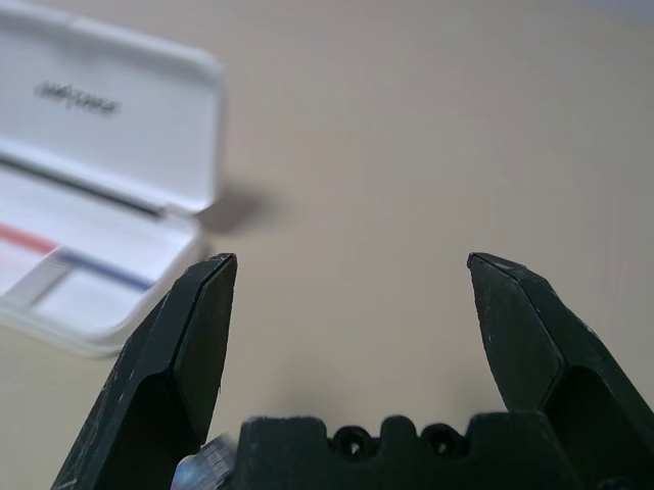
**Question:** At what distance from the camera does the surface at (267, 396) appear? Answer in mm. Answer in a sentence.
**Answer:** The distance from the camera to the surface at (267, 396) is 175 mm.

**Question:** For the surface at (504, 22) and the surface at (562, 298), which is farther from the camera? Answer in a sentence.
**Answer:** Of the two, the surface at (504, 22) and the surface at (562, 298), the farther is the surface at (504, 22).

**Question:** If you stretched a string from the surface at (87, 107) straight to the surface at (504, 22), how long would it be? Answer in mm. Answer in a sentence.
**Answer:** From the surface at (87, 107) to the surface at (504, 22) it is 660 mm.

**Question:** i need the depth for the surface at (193, 100)
Answer in mm. Answer in a sentence.
**Answer:** In camera coordinates, the surface at (193, 100) has a depth of 219 mm.

**Question:** Would you say the surface at (561, 206) lies more than 600 mm from where the camera is? Return a boolean.
**Answer:** False

**Question:** Say the depth of the surface at (87, 107). Answer in mm. Answer in a sentence.
**Answer:** The surface at (87, 107) appears at a camera distance of 240 mm.

**Question:** Camera distance of the surface at (294, 251)? Answer in mm. Answer in a sentence.
**Answer:** The camera is separated from the surface at (294, 251) by 238 mm.

**Question:** Kindly provide the distance between the surface at (562, 298) and the surface at (267, 396). Answer in mm. Answer in a sentence.
**Answer:** The distance separating the surface at (562, 298) and the surface at (267, 396) is roughly 178 mm.

